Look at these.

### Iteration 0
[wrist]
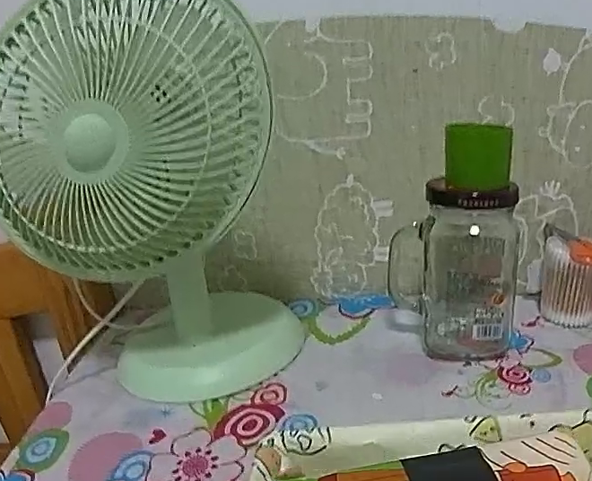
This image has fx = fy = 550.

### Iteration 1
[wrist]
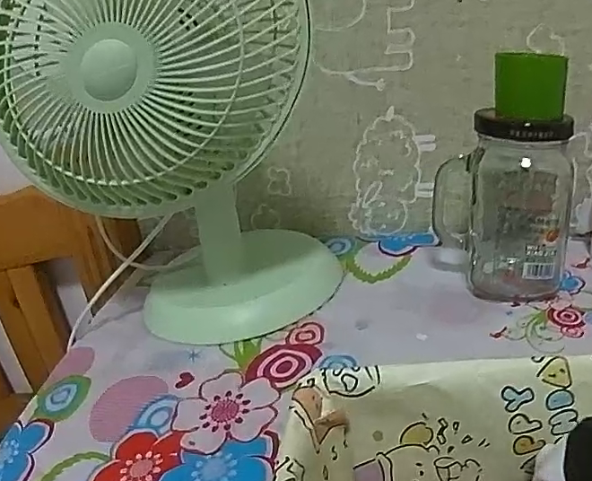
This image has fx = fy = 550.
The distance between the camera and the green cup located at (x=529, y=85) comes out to 13.6 inches.
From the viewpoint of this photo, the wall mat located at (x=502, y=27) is 17.8 inches away.
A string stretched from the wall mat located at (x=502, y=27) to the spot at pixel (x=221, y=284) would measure 12.9 inches.
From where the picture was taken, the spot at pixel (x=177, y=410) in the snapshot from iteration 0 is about 16.1 inches away.
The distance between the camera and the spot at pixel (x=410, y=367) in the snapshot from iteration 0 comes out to 16.7 inches.
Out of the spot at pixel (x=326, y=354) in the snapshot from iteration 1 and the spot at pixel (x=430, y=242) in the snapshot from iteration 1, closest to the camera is the spot at pixel (x=326, y=354) in the snapshot from iteration 1.
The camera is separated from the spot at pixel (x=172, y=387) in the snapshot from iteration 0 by 16.8 inches.
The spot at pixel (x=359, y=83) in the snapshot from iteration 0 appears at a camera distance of 20.3 inches.
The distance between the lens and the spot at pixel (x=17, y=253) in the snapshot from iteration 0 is 22.4 inches.
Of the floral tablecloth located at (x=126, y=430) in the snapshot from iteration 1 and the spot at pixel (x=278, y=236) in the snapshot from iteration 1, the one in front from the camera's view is the floral tablecloth located at (x=126, y=430) in the snapshot from iteration 1.
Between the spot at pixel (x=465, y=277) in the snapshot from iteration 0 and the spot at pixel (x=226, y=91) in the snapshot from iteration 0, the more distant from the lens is the spot at pixel (x=465, y=277) in the snapshot from iteration 0.
